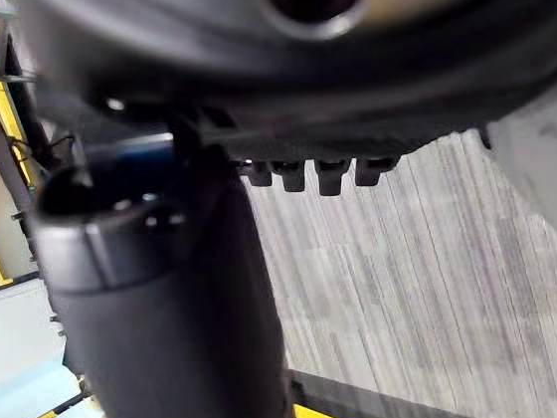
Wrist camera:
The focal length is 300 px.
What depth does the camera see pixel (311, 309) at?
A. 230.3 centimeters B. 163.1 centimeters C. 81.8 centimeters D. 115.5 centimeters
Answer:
D
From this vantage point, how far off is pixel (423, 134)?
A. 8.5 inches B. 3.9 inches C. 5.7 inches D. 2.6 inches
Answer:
D
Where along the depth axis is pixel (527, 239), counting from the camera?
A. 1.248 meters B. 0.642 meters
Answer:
B
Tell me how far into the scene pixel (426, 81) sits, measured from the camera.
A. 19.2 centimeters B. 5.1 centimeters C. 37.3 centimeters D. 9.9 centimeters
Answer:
B
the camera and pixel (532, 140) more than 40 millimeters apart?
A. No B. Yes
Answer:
B
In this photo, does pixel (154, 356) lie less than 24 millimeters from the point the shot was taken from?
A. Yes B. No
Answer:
B
